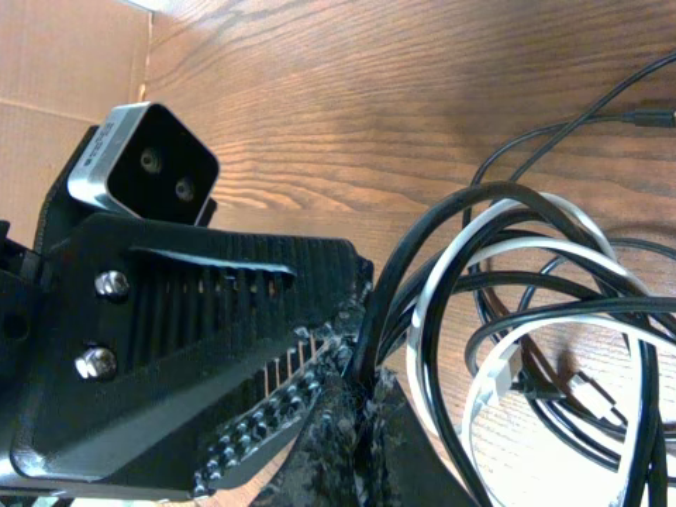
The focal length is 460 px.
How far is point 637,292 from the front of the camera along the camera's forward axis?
13.8cm

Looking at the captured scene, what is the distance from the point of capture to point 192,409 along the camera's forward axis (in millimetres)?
99

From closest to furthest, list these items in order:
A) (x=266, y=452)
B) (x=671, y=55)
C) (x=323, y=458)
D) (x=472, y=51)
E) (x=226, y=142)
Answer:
(x=323, y=458) → (x=266, y=452) → (x=671, y=55) → (x=472, y=51) → (x=226, y=142)

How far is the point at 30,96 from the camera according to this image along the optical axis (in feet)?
2.246

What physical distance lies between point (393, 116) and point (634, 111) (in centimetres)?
17.5

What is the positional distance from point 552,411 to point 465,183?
152mm

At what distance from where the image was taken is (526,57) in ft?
0.929

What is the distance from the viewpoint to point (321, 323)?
103mm

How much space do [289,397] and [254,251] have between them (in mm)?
49

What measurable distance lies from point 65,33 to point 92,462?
0.820 metres

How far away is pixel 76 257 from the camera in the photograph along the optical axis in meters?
0.109

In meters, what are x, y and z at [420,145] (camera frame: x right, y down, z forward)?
(0.062, -0.081, 0.342)

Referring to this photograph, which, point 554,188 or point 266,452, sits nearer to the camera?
point 266,452

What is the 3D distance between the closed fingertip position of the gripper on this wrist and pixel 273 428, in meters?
0.047

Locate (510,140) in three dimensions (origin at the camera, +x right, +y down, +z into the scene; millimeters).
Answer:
(110, -72, 288)

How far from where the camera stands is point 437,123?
0.332m

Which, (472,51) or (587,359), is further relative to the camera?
(472,51)

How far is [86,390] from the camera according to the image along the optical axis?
94mm

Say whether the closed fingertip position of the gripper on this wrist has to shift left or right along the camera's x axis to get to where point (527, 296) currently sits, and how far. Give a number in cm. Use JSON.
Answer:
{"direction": "right", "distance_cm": 11.2}

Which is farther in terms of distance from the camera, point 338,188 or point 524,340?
point 338,188

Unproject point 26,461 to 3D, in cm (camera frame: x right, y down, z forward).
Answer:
(-6.0, 4.0, 8.9)

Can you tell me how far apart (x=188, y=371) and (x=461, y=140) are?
0.269 metres

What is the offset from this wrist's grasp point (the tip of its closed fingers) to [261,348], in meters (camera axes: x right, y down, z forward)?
(-0.019, -0.014, 0.005)

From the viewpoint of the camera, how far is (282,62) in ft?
1.621

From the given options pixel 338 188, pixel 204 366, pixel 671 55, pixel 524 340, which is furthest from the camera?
pixel 338 188

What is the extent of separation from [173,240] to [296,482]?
7.2cm

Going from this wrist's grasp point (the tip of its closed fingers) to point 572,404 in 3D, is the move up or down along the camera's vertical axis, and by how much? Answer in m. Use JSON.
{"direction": "down", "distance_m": 0.049}
